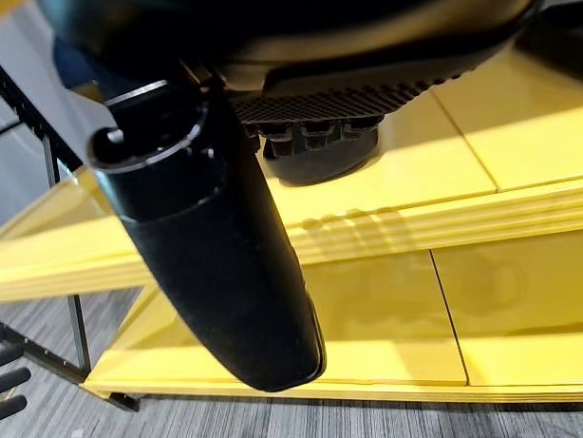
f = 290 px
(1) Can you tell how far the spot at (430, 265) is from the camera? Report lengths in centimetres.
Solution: 66.1 cm
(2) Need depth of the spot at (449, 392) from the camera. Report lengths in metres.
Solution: 0.490 m
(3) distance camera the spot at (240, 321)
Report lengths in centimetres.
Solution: 7.1 cm
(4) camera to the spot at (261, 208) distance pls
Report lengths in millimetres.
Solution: 66 mm
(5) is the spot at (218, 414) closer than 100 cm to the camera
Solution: yep
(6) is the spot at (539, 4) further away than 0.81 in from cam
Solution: yep
